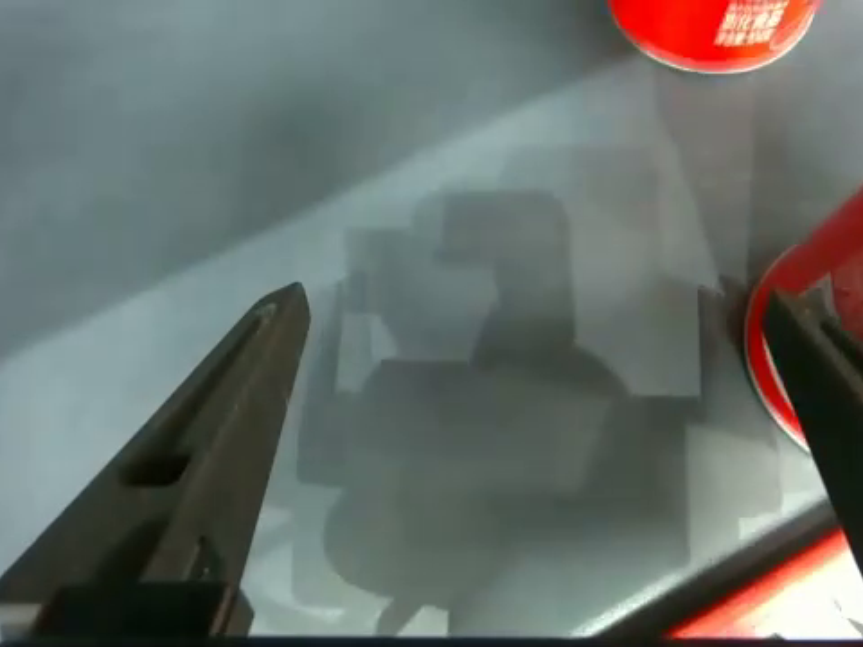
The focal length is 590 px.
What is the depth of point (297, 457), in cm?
15.9
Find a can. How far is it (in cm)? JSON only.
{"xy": [714, 36], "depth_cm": 17.2}
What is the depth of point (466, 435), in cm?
15.9
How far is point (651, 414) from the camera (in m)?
0.158
